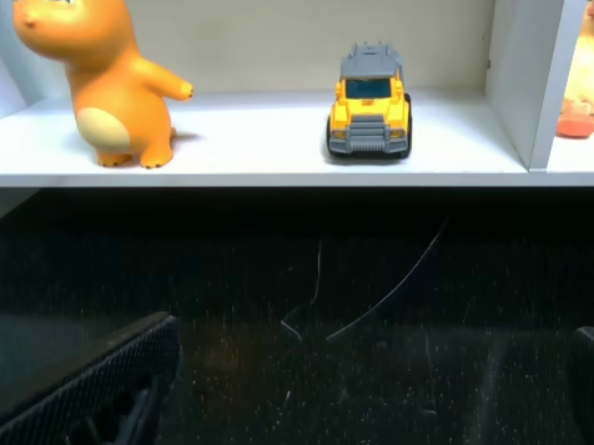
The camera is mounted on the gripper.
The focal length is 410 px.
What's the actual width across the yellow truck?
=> 5.3cm
